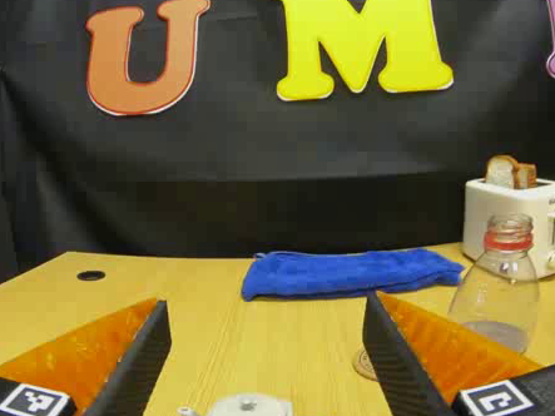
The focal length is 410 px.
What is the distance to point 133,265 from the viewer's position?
2.251 feet

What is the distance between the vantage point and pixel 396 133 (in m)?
0.68

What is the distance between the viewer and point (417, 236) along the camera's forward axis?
739mm

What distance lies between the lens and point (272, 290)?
0.54m

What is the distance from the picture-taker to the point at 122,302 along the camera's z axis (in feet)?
1.72

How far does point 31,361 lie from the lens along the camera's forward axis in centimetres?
9.4

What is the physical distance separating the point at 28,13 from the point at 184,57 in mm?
485

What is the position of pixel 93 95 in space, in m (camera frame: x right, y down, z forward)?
(-0.405, -0.264, 0.775)

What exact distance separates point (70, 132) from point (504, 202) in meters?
0.85

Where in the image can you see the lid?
(248, 407)

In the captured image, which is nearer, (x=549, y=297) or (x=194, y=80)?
(x=549, y=297)

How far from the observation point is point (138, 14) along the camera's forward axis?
73.6 centimetres

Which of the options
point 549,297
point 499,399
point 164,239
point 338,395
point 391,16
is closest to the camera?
point 499,399

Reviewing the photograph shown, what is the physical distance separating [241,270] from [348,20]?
0.54 m

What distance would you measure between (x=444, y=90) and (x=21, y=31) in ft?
3.22

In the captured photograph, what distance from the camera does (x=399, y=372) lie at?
4.31 inches

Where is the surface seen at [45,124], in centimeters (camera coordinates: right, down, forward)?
(-53.4, -19.6, 79.1)

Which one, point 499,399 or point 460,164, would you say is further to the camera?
point 460,164
